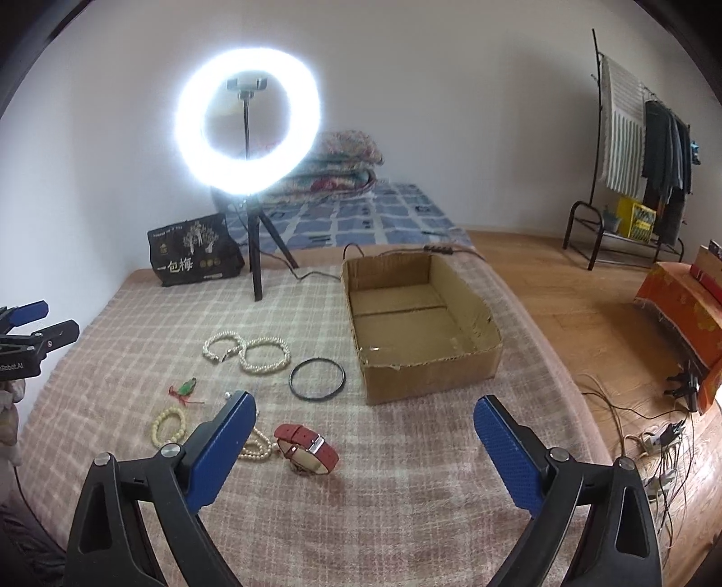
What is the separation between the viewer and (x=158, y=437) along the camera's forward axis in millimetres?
252

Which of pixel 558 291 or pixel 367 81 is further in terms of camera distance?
pixel 367 81

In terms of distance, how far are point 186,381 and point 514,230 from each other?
206.6 cm

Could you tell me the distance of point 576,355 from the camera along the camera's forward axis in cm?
76.7

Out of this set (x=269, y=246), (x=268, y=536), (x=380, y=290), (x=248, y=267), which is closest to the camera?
(x=268, y=536)

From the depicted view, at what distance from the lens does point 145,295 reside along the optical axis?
1.765ft

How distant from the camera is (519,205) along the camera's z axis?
5.334 feet

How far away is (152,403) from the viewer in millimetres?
292

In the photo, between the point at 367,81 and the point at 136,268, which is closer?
the point at 136,268

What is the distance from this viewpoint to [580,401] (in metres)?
0.271

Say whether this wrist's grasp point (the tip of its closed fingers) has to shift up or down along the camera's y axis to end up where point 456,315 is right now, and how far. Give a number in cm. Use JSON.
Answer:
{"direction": "up", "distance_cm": 3.3}

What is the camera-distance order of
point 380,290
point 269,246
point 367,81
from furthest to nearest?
point 367,81, point 269,246, point 380,290

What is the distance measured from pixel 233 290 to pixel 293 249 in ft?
0.804

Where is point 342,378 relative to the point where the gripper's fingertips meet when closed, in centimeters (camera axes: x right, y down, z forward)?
(-2.7, 4.2, 20.5)

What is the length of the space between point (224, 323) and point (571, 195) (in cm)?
230.0

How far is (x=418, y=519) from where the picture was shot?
0.639 feet

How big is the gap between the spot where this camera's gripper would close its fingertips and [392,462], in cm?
16.3

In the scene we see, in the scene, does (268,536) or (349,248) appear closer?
(268,536)

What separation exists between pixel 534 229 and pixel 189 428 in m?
2.210

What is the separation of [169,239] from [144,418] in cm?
43.3

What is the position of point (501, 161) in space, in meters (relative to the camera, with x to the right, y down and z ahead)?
(0.901, -0.996, 1.455)

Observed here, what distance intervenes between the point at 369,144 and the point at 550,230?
1557 mm

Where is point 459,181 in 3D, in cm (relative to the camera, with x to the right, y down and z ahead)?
(61.8, -84.6, 156.3)

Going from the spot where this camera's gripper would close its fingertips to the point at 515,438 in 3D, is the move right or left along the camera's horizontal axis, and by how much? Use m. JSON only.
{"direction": "right", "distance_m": 0.048}

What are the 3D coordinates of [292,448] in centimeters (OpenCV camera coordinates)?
(-6.6, 12.5, 23.1)

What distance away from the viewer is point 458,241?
2.414 feet

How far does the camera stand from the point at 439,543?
171 millimetres
